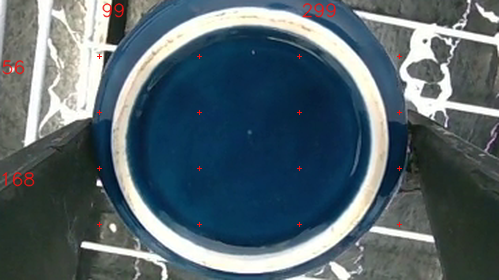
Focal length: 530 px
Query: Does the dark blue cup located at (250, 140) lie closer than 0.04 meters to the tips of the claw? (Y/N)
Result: Y
